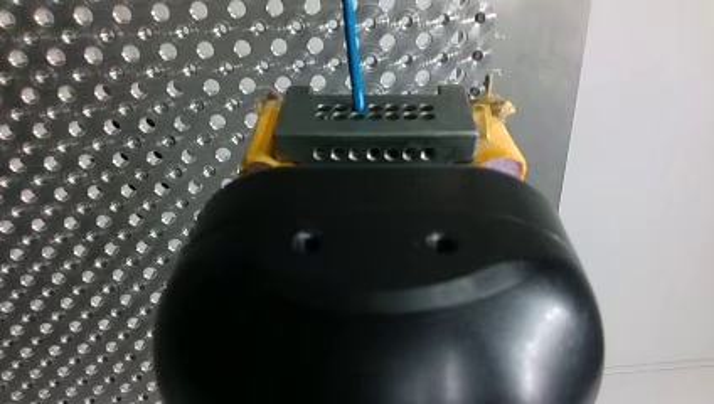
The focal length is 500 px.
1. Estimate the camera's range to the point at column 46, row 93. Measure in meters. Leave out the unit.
0.283
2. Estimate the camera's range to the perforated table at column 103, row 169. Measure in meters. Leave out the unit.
0.305
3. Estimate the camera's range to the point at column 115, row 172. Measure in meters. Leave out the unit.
0.306
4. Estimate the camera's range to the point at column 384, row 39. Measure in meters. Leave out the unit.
0.282
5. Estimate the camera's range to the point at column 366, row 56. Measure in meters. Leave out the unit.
0.285
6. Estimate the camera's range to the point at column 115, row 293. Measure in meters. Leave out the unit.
0.345
